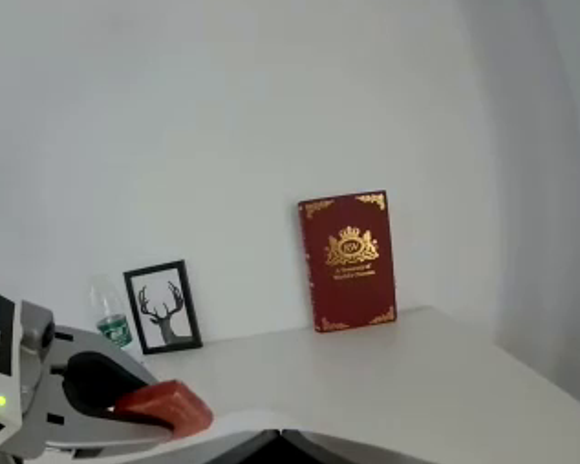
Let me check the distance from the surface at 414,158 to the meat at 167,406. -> 63.6 cm
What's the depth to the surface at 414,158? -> 59.4 cm
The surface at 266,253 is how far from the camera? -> 59.4 cm
